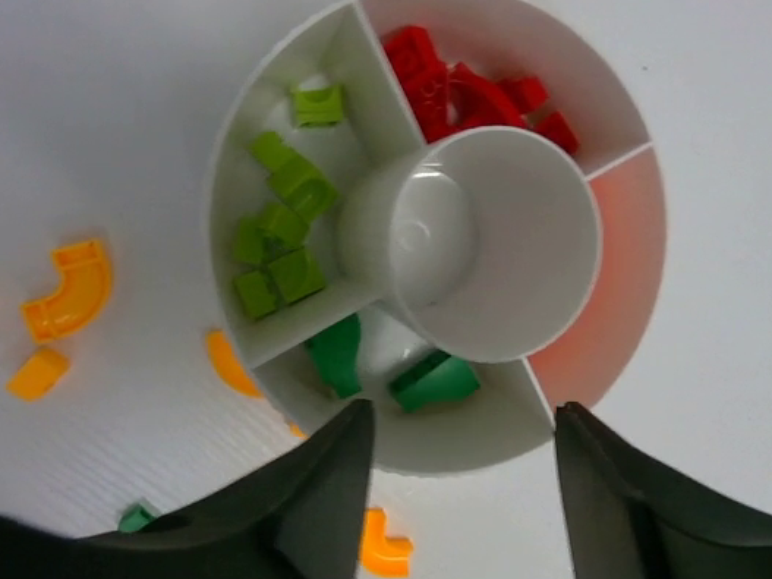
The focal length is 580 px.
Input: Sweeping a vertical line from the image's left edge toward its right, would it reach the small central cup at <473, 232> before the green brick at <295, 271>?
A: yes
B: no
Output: B
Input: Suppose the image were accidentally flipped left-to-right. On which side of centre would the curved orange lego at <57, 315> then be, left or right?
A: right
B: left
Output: A
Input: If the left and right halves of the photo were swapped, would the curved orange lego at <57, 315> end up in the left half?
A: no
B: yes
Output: A
